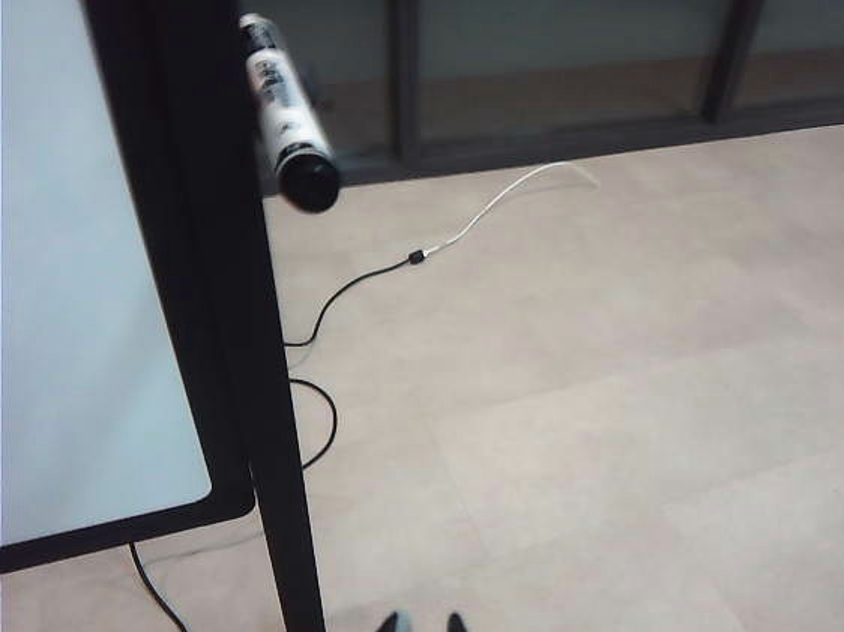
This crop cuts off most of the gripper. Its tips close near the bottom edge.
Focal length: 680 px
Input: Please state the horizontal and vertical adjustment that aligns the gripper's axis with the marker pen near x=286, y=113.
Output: The gripper should go 0.05 m to the left and 0.04 m up.
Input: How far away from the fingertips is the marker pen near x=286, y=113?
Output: Close to 0.14 m.
